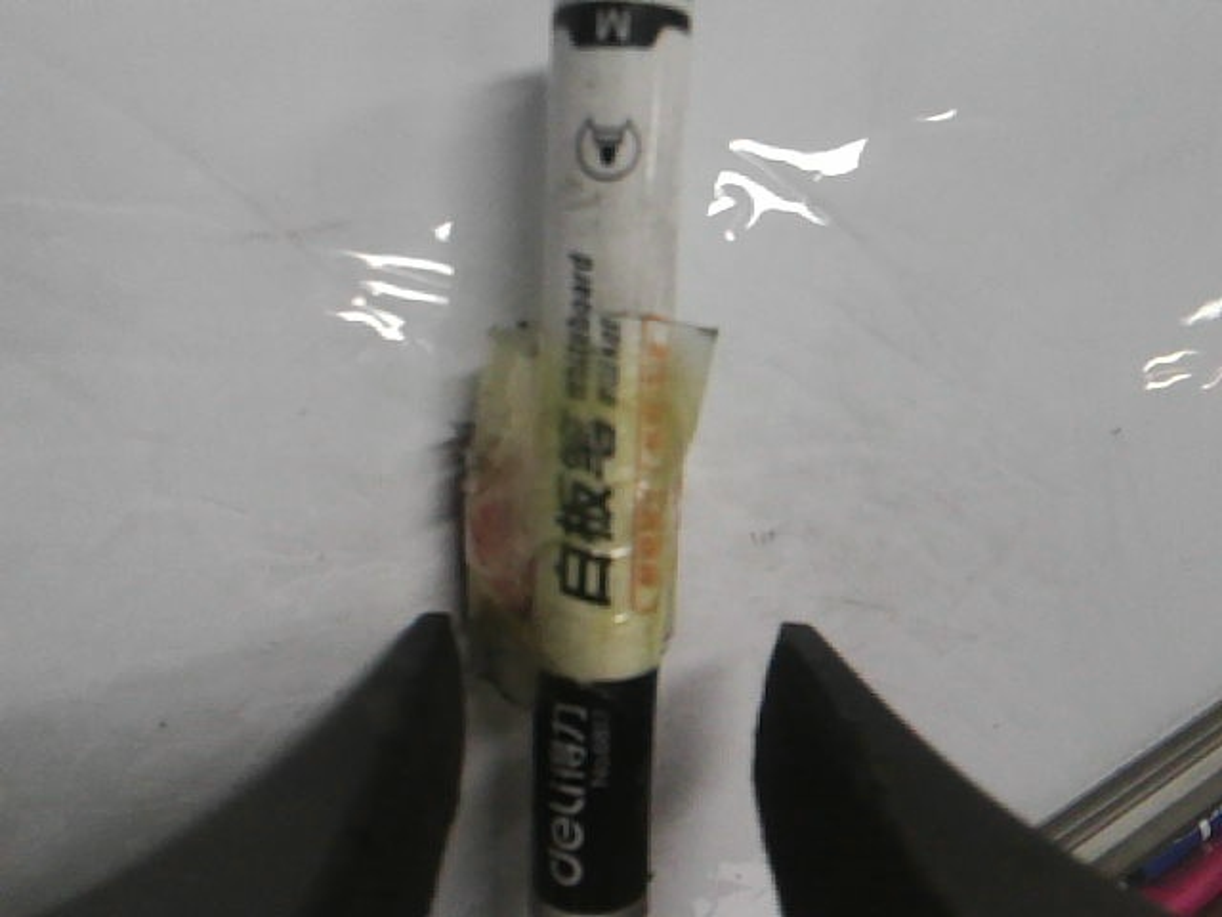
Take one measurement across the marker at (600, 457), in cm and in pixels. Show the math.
Actual size ≈ 1.5 cm
Endpoints: (542, 456), (680, 460)
Size in pixels = √((680 - 542)² + (460 - 456)²) = 138 px
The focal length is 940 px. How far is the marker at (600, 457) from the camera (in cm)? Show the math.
Distance from the camera = focal length · actual size / size in pixels = 940 · 1.5 / 138 = 10.2 cm
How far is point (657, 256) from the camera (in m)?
0.099
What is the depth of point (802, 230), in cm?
13.3
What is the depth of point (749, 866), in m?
0.148
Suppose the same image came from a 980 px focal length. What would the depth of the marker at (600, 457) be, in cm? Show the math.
Distance from the camera = focal length · actual size / size in pixels = 980 · 1.5 / 138 = 10.7 cm
